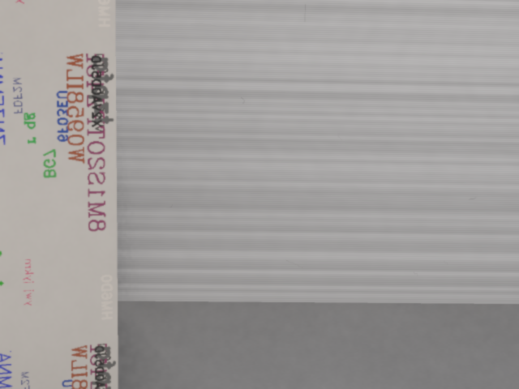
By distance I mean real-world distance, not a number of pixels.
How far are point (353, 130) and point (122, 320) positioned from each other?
0.267 feet

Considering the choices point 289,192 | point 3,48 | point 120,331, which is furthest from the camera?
point 289,192

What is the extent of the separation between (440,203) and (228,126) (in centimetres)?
6.3

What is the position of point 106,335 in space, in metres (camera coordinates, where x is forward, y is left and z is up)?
(0.175, 0.028, -0.026)

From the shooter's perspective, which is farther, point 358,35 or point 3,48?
point 358,35

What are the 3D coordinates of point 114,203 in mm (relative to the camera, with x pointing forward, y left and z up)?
(171, 26, -2)

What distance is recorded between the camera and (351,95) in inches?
10.26

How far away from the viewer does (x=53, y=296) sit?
0.171m

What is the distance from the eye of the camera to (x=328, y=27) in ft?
0.843

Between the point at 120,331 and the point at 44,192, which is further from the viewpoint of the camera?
the point at 120,331

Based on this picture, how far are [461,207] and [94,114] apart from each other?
134 mm

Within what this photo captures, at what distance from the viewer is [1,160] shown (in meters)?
0.164

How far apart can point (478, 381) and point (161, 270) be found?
0.096m

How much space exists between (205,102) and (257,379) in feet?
0.271

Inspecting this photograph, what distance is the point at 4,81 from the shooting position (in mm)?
161

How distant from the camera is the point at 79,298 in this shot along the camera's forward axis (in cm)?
17.2

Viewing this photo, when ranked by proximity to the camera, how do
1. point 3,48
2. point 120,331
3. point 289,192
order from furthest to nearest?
point 289,192 > point 120,331 > point 3,48

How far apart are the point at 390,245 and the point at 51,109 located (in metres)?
0.131

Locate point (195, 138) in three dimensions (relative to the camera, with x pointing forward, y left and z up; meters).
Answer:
(0.261, 0.018, 0.015)

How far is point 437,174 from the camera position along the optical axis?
26.6cm

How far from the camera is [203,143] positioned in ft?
0.858

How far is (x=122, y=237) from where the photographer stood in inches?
10.45

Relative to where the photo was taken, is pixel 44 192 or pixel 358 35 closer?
pixel 44 192
